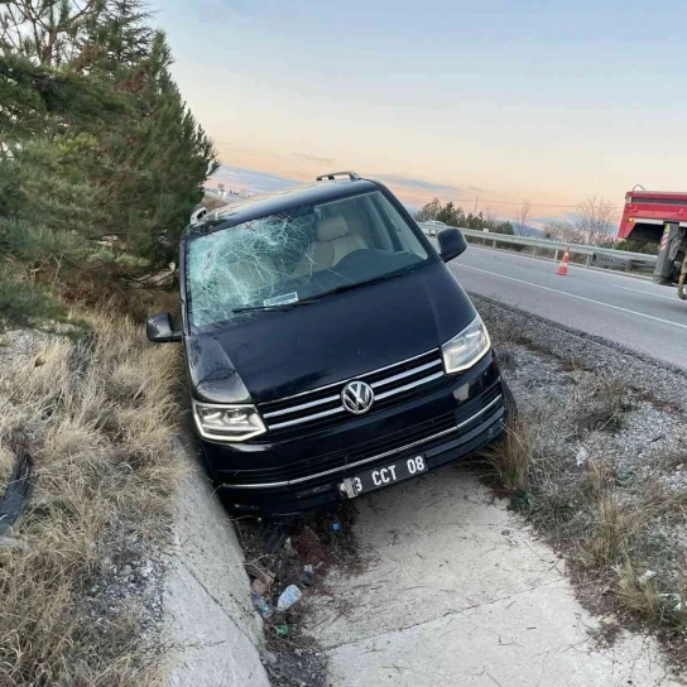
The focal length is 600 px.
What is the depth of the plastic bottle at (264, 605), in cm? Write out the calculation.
Opposite edges: (252, 594), (270, 617)
Actual size ≈ 17.6 cm
Size in the image = √((270 − 252)² + (617 − 594)²) = 29 px
Distance = focal length × actual size / size in the image = 600 × 17.6 / 29 = 364.1 cm
